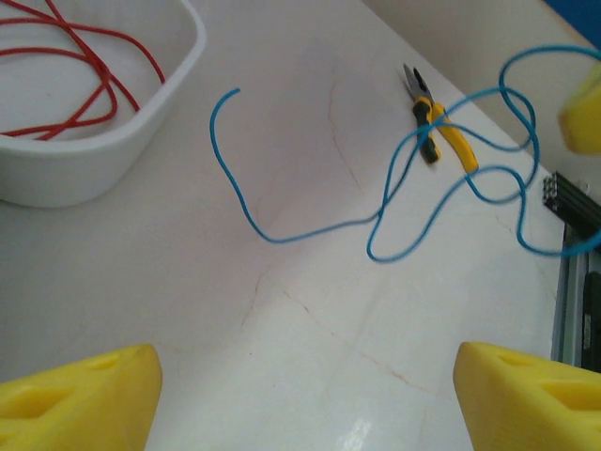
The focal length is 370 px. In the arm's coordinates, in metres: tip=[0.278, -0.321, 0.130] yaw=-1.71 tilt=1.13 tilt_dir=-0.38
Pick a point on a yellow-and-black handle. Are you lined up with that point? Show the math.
Yellow-and-black handle: at (423, 108)
Where the gripper would land, going straight down: (203, 423)
Offset right in the image ≈ 0.195 m
Offset up in the image ≈ 0.323 m
Image right, in the arm's axes = (cos(yaw), sin(yaw)) = (cos(-1.71), sin(-1.71)) = (-0.139, -0.990)
Image up, in the arm's axes = (-sin(yaw), cos(yaw)) = (0.990, -0.139)
Move = offset right × image right + offset up × image up = 0.195 × (-0.139, -0.990) + 0.323 × (0.990, -0.139) = (0.293, -0.238) m
Target = tip + move = (0.278, -0.321) + (0.293, -0.238) = (0.571, -0.559) m
Distance to move = √(0.293² + (-0.238)²) = 0.377 m
Lined up (within 0.02 m)? 0.377 ≥ 0.02, so no
